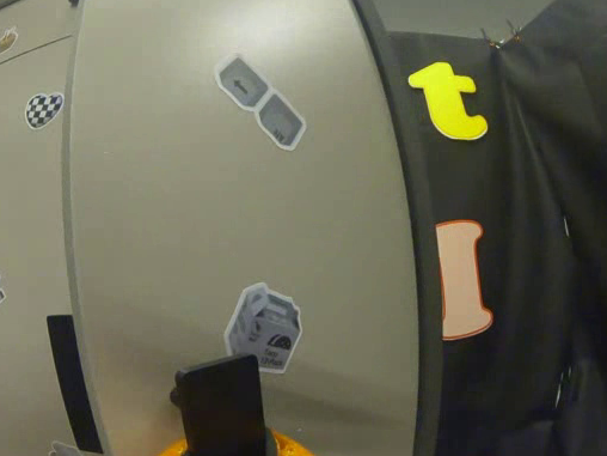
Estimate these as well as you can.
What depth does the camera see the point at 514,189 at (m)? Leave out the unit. 0.972
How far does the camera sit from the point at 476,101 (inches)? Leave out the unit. 39.6
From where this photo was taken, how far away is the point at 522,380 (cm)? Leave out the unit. 84.6
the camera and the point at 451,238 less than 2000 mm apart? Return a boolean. true
